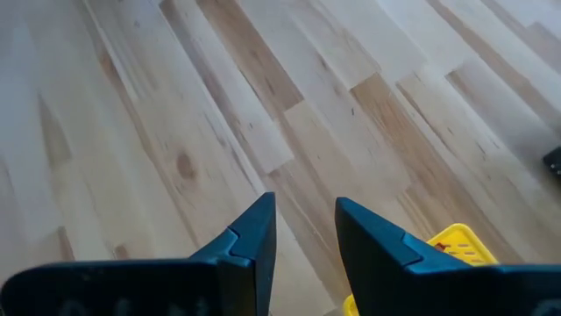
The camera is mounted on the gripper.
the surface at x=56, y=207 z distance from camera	327mm
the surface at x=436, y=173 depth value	278mm
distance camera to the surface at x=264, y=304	77mm
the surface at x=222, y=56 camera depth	344mm
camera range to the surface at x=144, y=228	307mm
